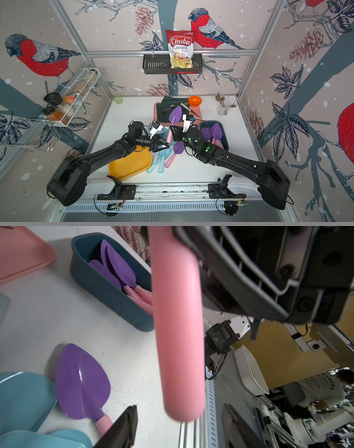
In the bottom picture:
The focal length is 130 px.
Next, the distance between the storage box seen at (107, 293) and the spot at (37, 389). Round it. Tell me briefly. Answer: Roughly 19 cm in a straight line.
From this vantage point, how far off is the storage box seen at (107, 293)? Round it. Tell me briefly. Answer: Somewhere near 28 cm.
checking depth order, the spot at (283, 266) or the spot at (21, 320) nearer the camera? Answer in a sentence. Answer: The nearer one is the spot at (283, 266).
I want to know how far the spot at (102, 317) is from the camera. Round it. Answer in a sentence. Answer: The depth is 29 cm.
